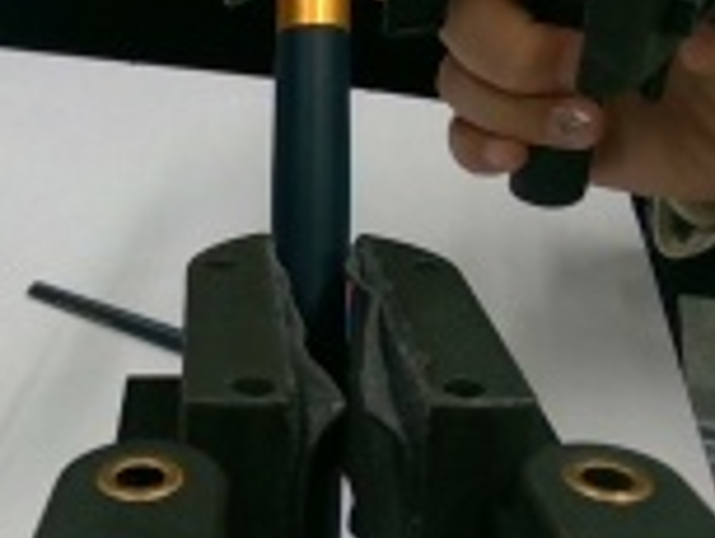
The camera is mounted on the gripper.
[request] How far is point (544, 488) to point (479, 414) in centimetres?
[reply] 0.8 cm
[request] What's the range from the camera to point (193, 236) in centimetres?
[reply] 39.7 cm
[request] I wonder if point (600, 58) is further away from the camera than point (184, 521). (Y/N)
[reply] Y
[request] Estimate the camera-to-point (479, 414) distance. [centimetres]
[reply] 8.0 cm
